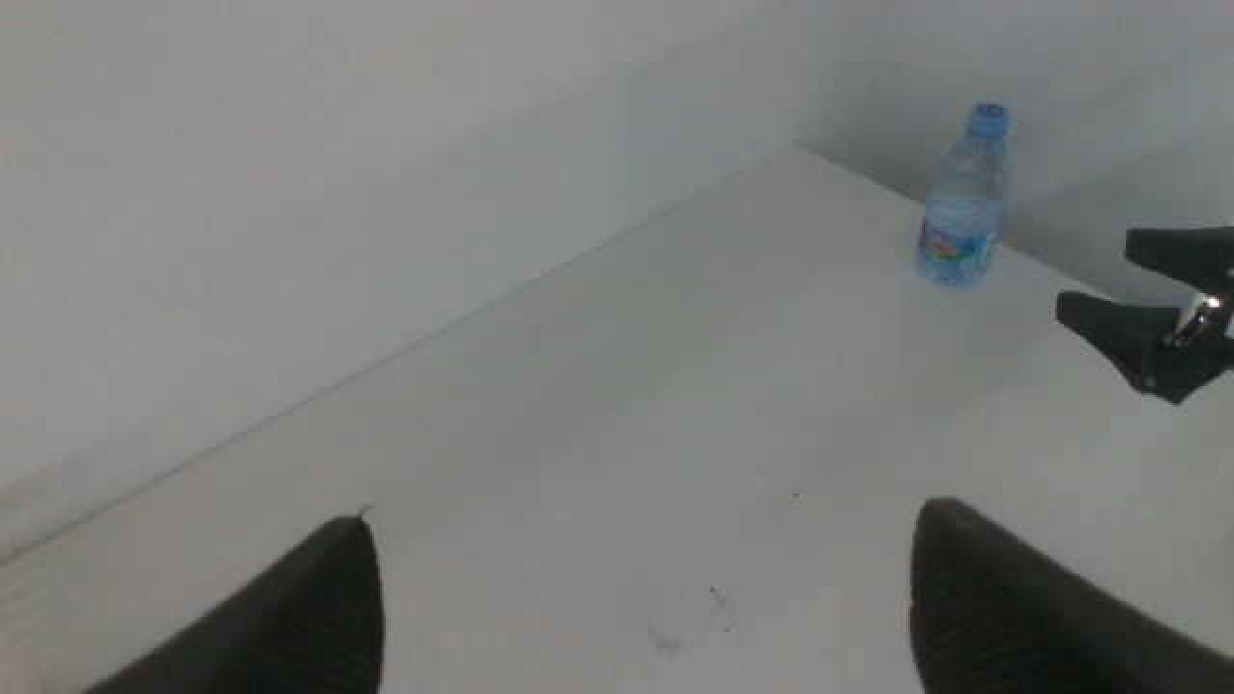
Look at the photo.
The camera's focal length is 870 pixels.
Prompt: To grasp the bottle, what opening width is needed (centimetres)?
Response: 6 cm or so.

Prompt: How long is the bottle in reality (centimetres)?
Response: I'd say 16 cm.

